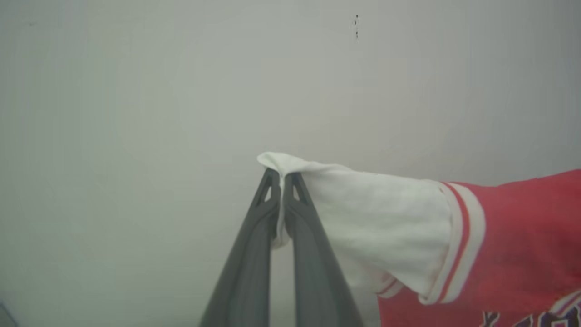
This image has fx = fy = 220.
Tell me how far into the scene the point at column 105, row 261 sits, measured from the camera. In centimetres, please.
~47.5 centimetres
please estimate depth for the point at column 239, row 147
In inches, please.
~16.5 inches
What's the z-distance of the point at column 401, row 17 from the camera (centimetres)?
~37.2 centimetres
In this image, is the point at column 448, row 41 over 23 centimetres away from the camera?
yes
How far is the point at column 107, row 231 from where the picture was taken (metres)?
~0.454 metres
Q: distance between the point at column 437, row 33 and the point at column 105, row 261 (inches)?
~32.1 inches
